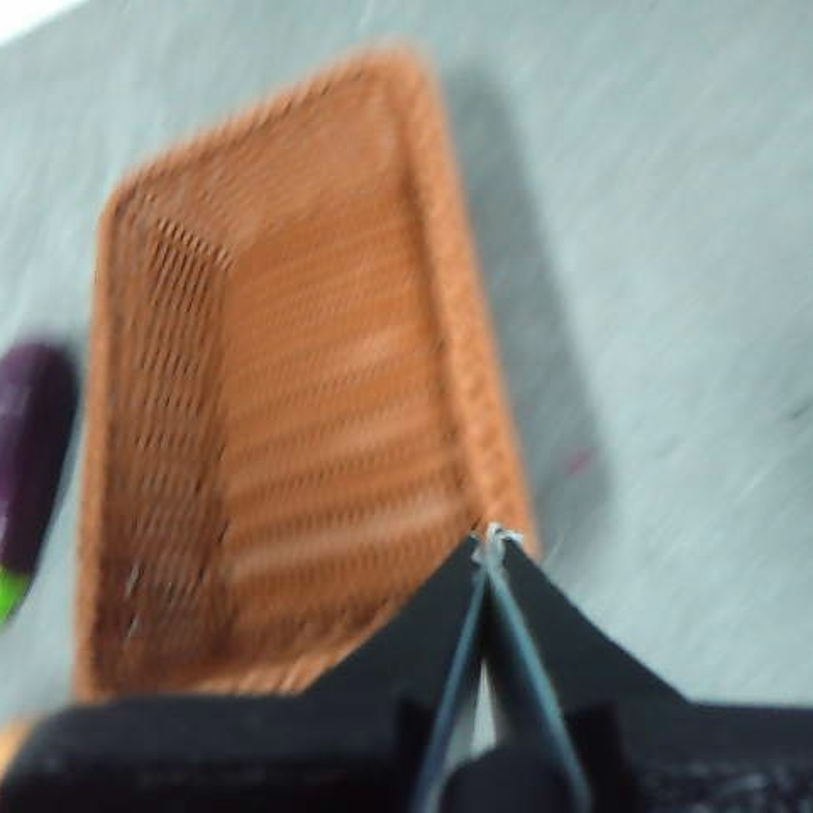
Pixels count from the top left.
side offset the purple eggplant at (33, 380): left by 26 cm
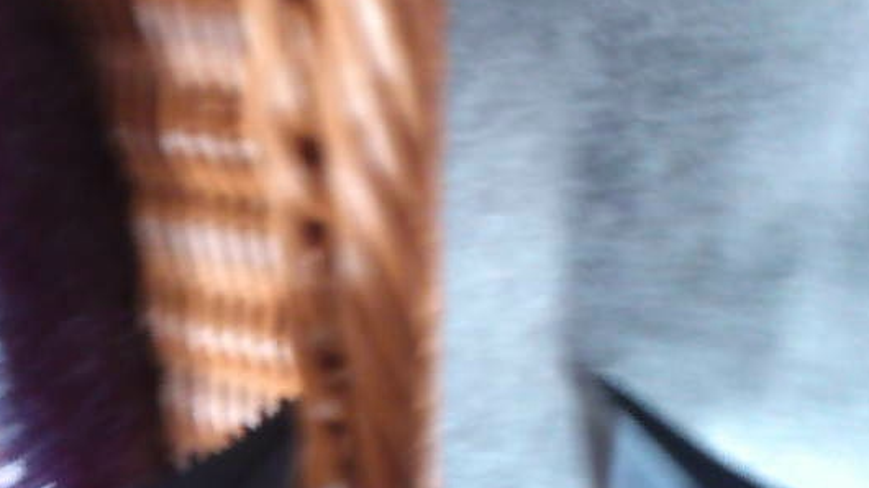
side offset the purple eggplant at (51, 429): left by 8 cm
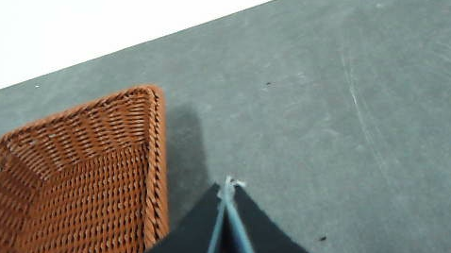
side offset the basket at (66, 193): left by 17 cm
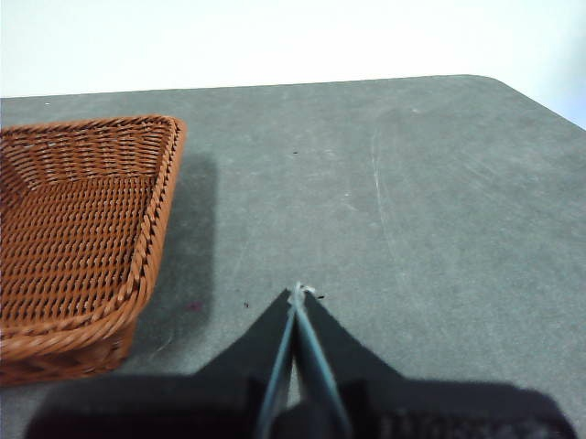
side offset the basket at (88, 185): left by 21 cm
